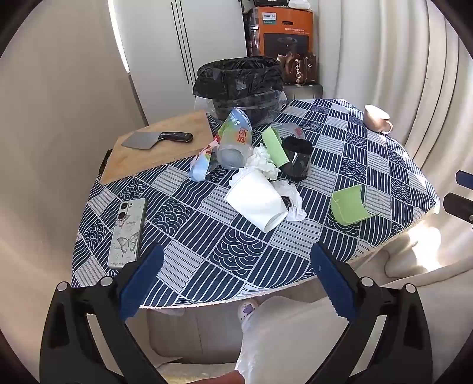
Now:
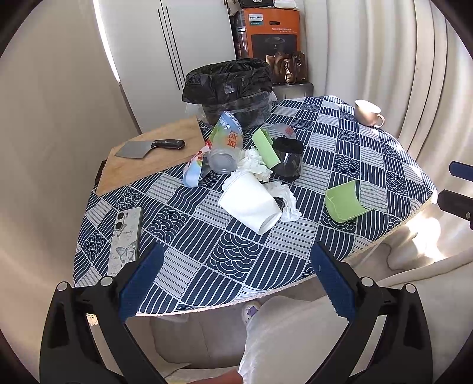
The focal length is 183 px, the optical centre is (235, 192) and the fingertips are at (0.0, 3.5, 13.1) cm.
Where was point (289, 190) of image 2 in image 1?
[296, 189]
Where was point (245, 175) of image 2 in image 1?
[253, 172]
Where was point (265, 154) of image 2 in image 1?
[274, 152]
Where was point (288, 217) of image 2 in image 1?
[294, 217]
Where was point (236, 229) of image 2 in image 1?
[240, 226]
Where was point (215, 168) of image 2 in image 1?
[222, 163]
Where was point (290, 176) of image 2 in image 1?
[298, 176]
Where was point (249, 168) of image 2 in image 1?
[257, 165]
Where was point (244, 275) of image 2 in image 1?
[247, 272]
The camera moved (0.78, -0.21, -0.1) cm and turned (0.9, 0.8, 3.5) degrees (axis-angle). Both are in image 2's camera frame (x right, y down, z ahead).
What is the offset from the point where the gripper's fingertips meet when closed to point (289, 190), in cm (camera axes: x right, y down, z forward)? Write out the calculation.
Same point in image 1: (296, 189)
Lens distortion: small
With the camera's turn undone = (296, 189) rotated by (-0.9, -0.8, -3.5) degrees = (293, 188)
Parallax in x = 293 − 289 = 4 px, too small to triangulate
Depth ≈ 32.7 cm
Right of the camera ≈ 9.9 cm
Down from the camera ≈ -0.4 cm
From the fingertips = (right, down, depth) − fingertips = (9.9, -0.4, 32.7) − (0.0, 3.5, 13.1) = (9.9, -3.9, 19.6) cm
If I closed now, would that point be between the fingertips? no
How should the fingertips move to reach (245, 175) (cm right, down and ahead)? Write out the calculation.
Same point in image 1: (253, 172)
Lens distortion: small
With the camera's turn undone = (253, 172) rotated by (-0.9, -0.8, -3.5) degrees = (249, 174)
Parallax in x = 249 − 245 = 4 px, too small to triangulate
Depth ≈ 30.5 cm
Right of the camera = (x − centre x) × depth / focal length = (245 − 235) × 30.5 / 183 = 1.7 cm
Down from the camera = (y − centre y) × depth / focal length = (175 − 192) × 30.5 / 183 = -2.8 cm
From the fingertips = (right, down, depth) − fingertips = (1.7, -2.8, 30.5) − (0.0, 3.5, 13.1) = (1.7, -6.3, 17.4) cm
If I closed now, would that point be between the fingertips? no
